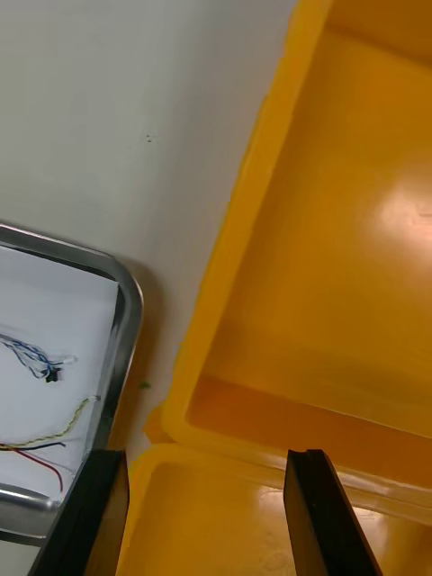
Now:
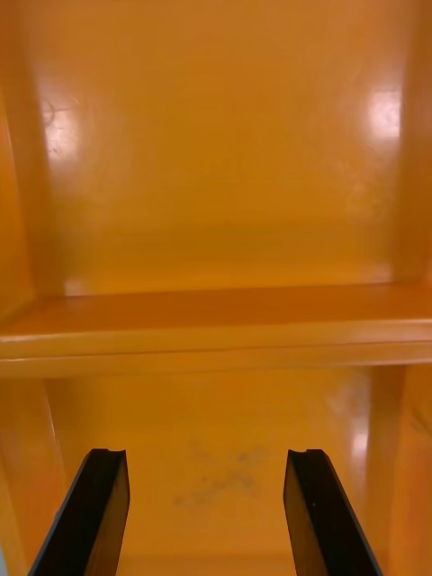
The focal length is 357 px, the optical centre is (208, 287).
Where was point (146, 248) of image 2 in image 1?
[309, 365]
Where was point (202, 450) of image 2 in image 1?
[267, 537]
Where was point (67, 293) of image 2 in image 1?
[221, 378]
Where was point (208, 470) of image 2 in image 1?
[263, 555]
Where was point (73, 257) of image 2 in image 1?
[243, 351]
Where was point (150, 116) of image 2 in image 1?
[366, 266]
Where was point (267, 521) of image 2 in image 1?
out of view
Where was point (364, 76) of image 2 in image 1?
out of view
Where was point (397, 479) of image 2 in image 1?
out of view
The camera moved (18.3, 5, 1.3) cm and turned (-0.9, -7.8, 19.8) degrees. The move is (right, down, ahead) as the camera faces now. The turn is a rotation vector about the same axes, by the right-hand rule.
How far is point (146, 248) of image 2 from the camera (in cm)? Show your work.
Match in image 1: (309, 365)
Lens distortion: small
Without the rotation = (309, 365) rotated by (0.9, 7.8, -19.8) degrees = (384, 314)
Parallax in x = 384 - 146 = 238 px
Pixels from centre = 384 - 208 = 176 px
Depth = (focal length × move right - pixels from centre × move ahead) / parallax = (357 × 18.3 - 176 × 1.3) / 238 = (6533.1 - 228.8) / 238 = 6304.3 / 238 = 26.5 cm
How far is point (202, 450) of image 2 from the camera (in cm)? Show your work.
Match in image 1: (267, 537)
Lens distortion: small
Without the rotation = (267, 537) rotated by (0.9, 7.8, -19.8) degrees = (401, 496)
Parallax in x = 401 - 202 = 199 px
Pixels from centre = 401 - 208 = 193 px
Depth = (focal length × move right - pixels from centre × move ahead) / parallax = (357 × 18.3 - 193 × 1.3) / 199 = (6533.1 - 250.9) / 199 = 6282.2 / 199 = 31.6 cm
